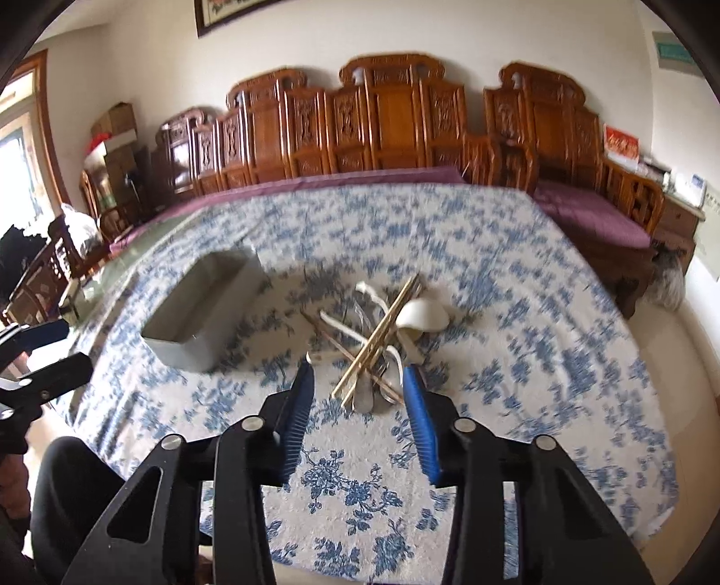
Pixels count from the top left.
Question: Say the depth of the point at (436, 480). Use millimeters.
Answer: About 64 mm

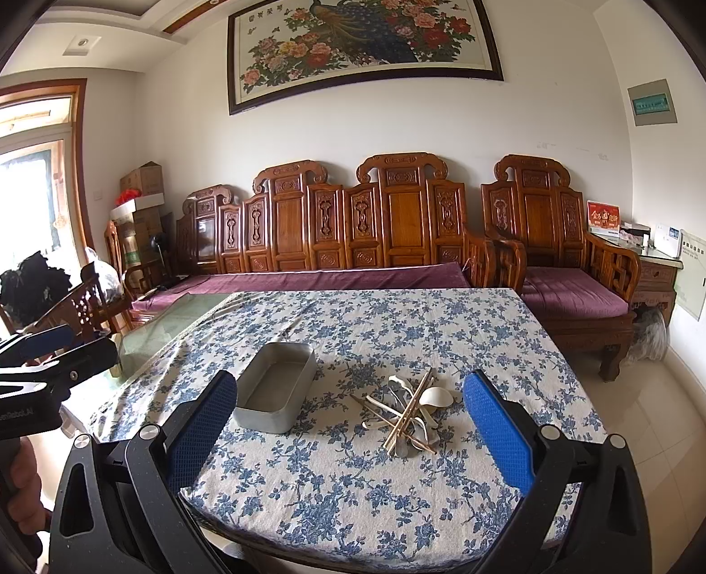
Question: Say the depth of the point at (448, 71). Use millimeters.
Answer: About 1213 mm

